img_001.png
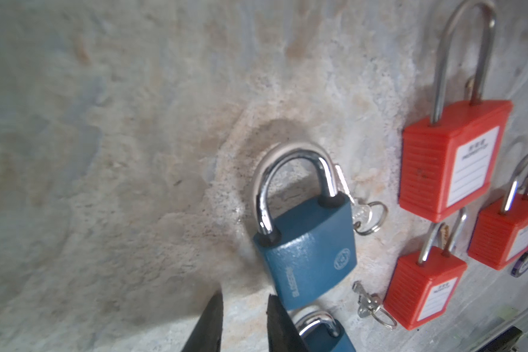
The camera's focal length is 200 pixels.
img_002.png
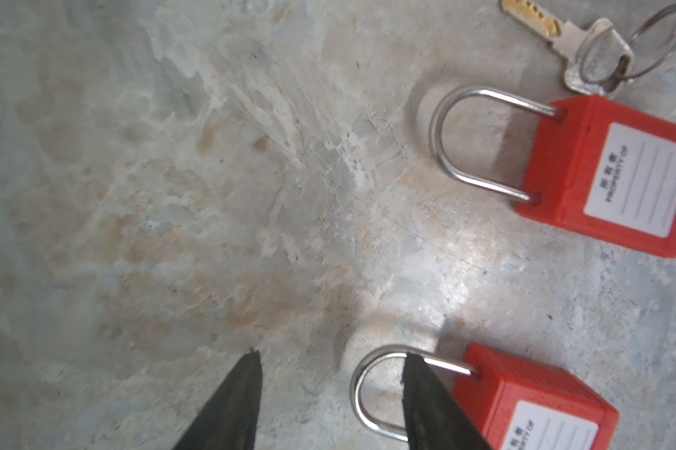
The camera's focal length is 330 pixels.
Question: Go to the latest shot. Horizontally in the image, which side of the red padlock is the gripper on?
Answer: Left.

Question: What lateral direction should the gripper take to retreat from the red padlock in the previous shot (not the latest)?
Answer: Left.

